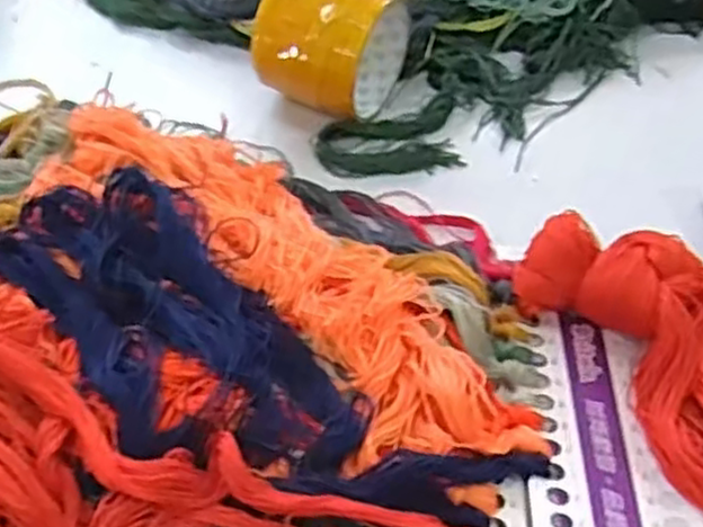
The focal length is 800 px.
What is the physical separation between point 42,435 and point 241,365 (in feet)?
0.33

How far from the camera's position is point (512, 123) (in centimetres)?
57.3

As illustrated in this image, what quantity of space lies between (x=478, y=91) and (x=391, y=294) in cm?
21.9

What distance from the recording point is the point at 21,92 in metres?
0.61

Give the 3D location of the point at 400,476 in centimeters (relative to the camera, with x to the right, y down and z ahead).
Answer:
(2.3, 10.1, 37.1)

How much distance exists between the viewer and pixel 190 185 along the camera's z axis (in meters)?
0.48

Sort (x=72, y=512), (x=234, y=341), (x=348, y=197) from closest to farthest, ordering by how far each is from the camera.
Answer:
(x=72, y=512) < (x=234, y=341) < (x=348, y=197)

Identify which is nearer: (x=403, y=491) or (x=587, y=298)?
(x=403, y=491)

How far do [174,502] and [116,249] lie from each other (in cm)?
14.1

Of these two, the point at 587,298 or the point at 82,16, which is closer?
the point at 587,298

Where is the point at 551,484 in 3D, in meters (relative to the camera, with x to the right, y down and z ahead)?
(0.100, 0.111, 0.396)

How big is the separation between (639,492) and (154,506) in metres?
0.24

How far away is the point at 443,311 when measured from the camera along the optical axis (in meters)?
0.42

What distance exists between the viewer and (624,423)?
42.5cm

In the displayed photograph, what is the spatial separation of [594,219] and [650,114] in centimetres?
10.5

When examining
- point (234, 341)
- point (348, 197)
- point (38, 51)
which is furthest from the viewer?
point (38, 51)

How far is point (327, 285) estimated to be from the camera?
434mm

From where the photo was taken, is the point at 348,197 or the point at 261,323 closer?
the point at 261,323

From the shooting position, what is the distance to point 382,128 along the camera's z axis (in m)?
0.57

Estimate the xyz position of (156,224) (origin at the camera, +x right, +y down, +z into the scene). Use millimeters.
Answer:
(-109, -21, 445)

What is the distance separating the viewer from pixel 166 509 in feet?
1.17

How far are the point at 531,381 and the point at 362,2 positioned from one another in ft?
0.84

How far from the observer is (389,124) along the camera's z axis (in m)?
0.57
